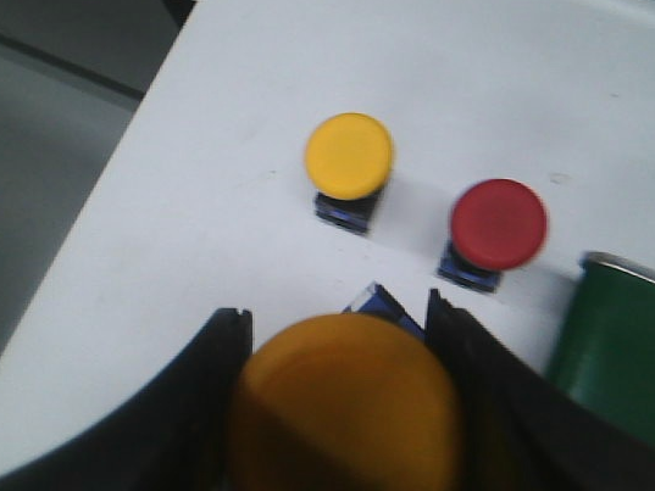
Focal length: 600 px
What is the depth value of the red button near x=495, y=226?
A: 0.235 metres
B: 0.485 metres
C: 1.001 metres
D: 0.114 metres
A: 0.235 metres
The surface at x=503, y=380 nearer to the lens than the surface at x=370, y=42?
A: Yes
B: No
A: Yes
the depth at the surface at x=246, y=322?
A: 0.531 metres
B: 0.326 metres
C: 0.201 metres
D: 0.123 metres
D: 0.123 metres
